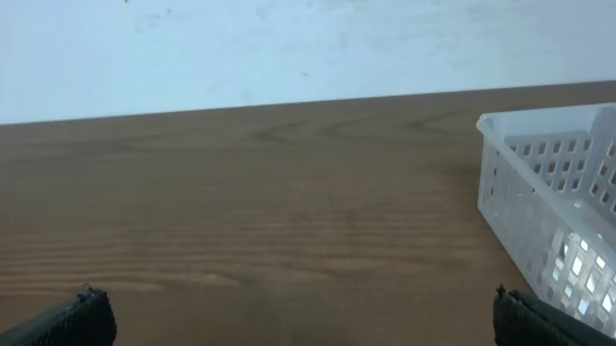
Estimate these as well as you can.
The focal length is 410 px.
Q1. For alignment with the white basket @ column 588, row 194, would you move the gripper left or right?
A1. right

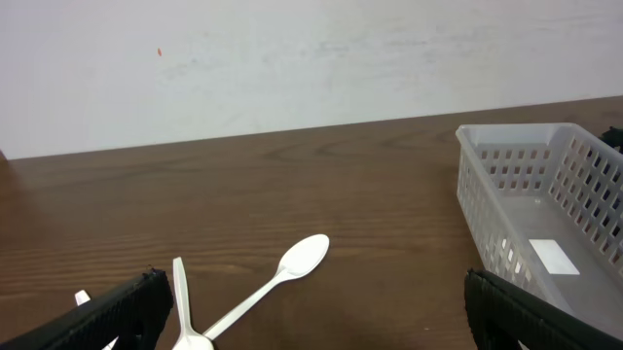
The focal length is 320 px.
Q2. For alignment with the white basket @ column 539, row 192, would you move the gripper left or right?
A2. right

